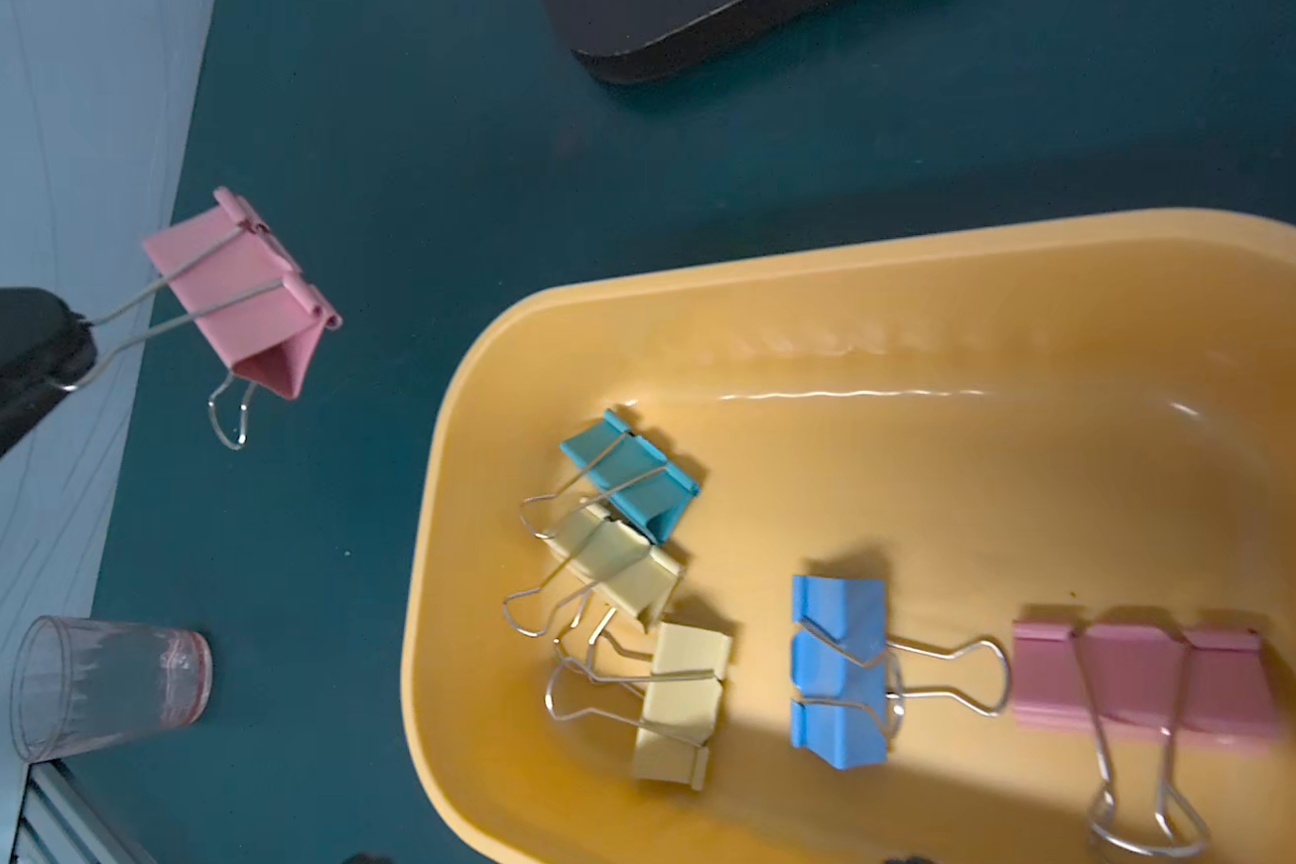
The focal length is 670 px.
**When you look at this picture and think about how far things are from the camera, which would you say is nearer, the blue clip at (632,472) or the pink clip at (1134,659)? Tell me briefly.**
The closer one is the pink clip.

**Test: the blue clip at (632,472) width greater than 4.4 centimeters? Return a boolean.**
false

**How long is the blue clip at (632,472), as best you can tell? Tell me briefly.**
It's about 5.2 centimeters long.

